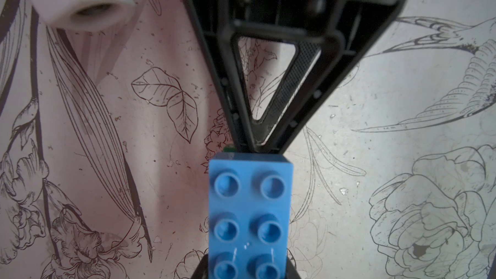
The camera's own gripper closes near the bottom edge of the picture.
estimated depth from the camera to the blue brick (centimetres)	7.7
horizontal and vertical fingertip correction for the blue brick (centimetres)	right 0.1; up 2.7
